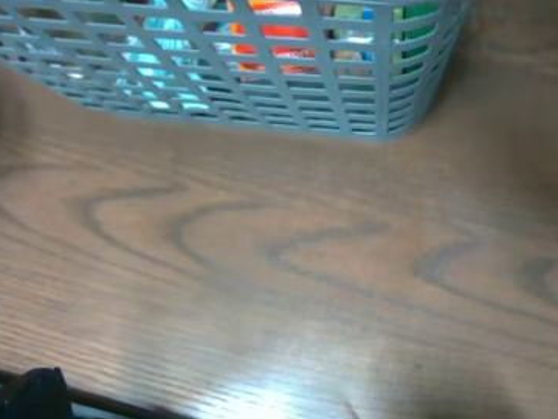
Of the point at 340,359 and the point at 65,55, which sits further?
the point at 340,359

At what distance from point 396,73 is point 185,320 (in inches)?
11.41

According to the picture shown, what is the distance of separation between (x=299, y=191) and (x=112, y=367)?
0.23 m

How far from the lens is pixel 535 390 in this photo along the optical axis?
1.266 ft

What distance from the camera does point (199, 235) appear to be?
1.598ft

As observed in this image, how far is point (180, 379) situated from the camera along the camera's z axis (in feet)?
1.50

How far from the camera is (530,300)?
0.40m

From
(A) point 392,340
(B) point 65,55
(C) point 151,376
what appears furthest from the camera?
(C) point 151,376

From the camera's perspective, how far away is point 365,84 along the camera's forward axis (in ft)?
1.07

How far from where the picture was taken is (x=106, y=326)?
1.591 ft

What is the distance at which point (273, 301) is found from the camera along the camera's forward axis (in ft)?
1.49

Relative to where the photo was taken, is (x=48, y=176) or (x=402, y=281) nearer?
(x=402, y=281)

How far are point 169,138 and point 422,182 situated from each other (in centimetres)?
25.0

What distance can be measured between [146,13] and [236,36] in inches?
1.88

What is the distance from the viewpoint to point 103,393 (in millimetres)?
470

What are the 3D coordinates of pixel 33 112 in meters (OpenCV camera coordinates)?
(-0.246, -0.098, 0.561)

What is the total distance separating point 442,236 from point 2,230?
0.42 m

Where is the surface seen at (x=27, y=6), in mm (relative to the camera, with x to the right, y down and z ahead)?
(-141, -115, 316)

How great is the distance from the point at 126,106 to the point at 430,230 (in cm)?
30.0

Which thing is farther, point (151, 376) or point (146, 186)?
point (146, 186)

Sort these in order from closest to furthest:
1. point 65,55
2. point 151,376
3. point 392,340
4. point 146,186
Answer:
point 65,55 → point 392,340 → point 151,376 → point 146,186

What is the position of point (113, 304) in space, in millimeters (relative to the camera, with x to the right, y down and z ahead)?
(-149, 88, 488)

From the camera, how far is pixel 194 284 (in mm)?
476
